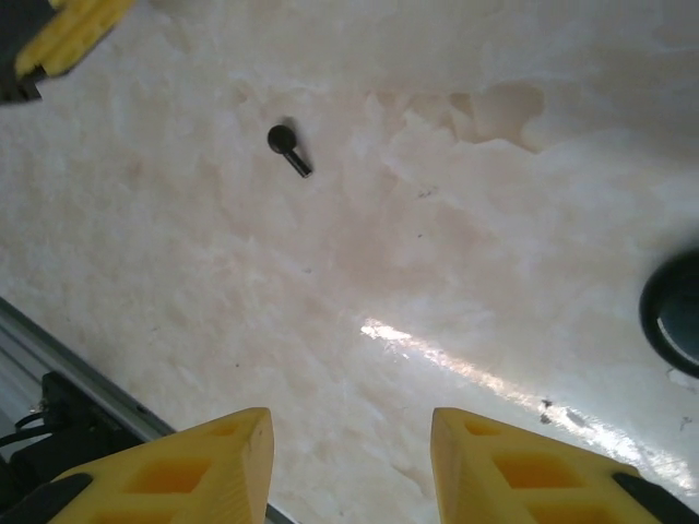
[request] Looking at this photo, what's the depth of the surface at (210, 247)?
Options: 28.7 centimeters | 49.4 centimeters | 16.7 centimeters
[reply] 28.7 centimeters
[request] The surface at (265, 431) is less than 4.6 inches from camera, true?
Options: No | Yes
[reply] Yes
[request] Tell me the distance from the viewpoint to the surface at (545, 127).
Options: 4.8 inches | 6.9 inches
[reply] 6.9 inches
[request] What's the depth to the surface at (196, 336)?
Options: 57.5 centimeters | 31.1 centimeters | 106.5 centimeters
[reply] 31.1 centimeters
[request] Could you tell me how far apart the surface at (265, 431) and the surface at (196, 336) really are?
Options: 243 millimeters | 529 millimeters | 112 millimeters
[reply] 243 millimeters
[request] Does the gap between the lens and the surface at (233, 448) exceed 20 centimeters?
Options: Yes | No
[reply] No
